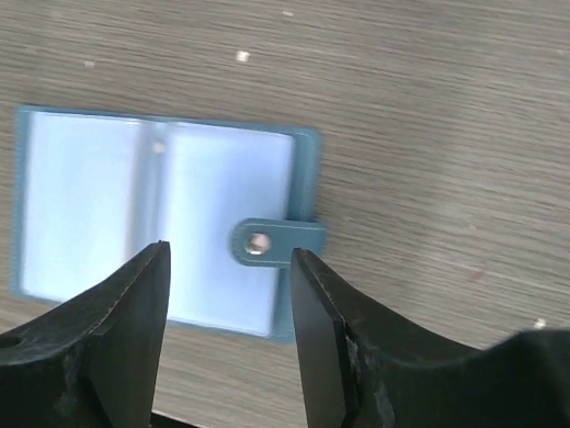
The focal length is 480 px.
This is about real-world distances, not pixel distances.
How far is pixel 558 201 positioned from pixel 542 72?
5.7cm

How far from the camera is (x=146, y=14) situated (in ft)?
0.76

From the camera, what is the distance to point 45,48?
23.6cm

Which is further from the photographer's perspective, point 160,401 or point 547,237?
point 160,401

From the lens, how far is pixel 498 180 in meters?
0.23

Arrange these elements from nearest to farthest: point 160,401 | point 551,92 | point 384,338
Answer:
point 384,338 < point 551,92 < point 160,401

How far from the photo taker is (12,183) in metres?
0.24

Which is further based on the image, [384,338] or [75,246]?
[75,246]

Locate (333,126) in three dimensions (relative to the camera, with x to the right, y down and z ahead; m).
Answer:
(0.022, -0.042, 0.228)

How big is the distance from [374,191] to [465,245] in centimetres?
4.8

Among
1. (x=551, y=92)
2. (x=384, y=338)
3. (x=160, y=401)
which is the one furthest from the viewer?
(x=160, y=401)

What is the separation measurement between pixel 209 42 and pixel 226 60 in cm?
1.3

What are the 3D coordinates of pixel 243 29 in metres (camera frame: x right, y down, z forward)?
(-0.020, -0.090, 0.227)

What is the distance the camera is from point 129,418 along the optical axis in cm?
9.9

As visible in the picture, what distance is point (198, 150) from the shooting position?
0.22 meters

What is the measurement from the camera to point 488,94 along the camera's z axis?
222 mm

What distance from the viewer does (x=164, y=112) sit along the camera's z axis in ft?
0.77

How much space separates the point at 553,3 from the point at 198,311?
8.34 inches

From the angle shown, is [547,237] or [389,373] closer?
[389,373]

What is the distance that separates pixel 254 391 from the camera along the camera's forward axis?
9.57 inches

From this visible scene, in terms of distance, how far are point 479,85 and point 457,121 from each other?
0.72 inches

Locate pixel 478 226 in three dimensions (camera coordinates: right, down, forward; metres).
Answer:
(0.088, 0.006, 0.227)

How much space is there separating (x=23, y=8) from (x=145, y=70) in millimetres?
77
